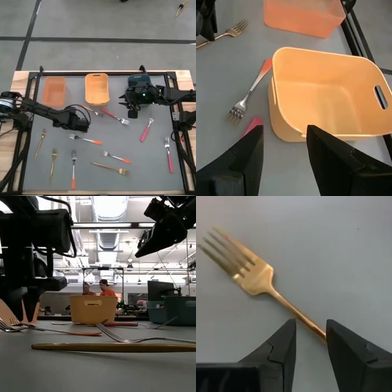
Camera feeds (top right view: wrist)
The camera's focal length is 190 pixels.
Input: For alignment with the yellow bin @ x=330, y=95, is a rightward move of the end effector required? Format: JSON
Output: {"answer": true}
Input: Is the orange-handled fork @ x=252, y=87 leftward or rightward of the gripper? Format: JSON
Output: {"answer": "left"}
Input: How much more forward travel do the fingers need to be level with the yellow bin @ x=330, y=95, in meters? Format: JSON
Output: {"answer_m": 0.265}
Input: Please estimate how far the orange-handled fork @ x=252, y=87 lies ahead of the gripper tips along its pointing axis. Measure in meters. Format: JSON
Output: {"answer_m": 0.229}
